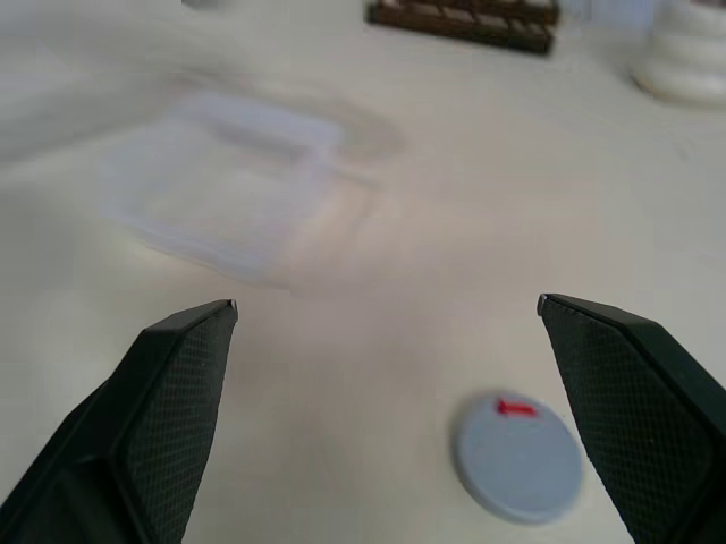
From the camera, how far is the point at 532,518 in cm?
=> 15.4 centimetres.
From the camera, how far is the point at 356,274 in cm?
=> 23.6 centimetres.
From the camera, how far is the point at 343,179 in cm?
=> 29.2 centimetres.
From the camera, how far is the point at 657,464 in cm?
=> 6.5 centimetres.
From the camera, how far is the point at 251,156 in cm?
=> 30.1 centimetres.
